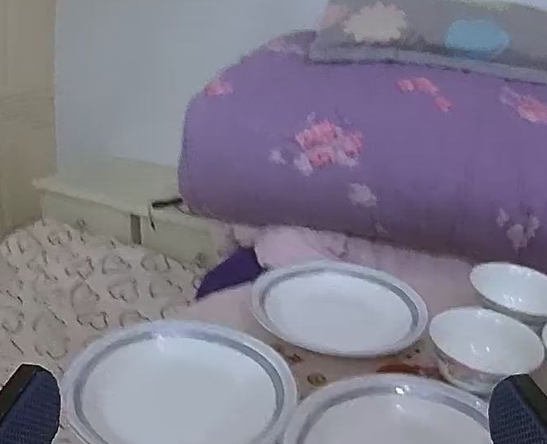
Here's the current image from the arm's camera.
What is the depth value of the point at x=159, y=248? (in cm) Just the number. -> 147
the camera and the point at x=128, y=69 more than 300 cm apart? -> No
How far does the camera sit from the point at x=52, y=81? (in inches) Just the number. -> 75
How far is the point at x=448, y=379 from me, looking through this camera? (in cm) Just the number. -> 45
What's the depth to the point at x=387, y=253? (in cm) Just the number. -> 94
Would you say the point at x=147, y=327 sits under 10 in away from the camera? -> No
